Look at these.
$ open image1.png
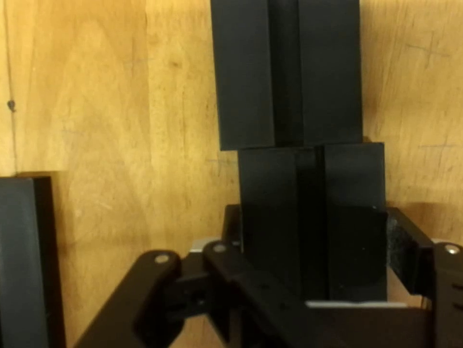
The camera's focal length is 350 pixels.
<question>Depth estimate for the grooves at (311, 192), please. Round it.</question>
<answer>about 16 centimeters</answer>
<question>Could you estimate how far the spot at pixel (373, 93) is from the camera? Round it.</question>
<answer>about 16 centimeters</answer>
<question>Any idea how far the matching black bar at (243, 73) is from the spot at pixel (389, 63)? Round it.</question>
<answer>about 7 centimeters</answer>
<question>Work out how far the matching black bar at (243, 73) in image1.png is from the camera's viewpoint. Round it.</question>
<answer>about 15 centimeters</answer>
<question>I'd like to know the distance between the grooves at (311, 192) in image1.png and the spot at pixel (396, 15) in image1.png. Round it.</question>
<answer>about 9 centimeters</answer>
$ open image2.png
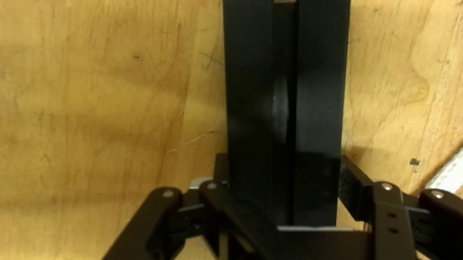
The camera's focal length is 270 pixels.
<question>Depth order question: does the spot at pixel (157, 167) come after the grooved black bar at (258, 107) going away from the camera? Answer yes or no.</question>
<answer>yes</answer>
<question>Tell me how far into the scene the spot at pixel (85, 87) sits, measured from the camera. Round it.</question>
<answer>about 16 centimeters</answer>
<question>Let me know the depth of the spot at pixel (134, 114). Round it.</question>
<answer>about 17 centimeters</answer>
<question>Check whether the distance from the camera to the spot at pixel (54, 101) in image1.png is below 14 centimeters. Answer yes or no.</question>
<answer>no</answer>
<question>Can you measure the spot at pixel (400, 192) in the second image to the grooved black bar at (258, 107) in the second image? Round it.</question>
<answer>about 7 centimeters</answer>
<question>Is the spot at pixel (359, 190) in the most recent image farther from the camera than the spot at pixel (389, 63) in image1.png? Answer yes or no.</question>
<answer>no</answer>
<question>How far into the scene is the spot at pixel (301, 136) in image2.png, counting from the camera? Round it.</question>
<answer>about 14 centimeters</answer>
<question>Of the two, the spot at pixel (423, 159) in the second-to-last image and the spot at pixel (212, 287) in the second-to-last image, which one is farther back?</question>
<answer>the spot at pixel (423, 159) in the second-to-last image</answer>
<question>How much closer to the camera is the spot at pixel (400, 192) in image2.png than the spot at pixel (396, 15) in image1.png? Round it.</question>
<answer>4 centimeters</answer>
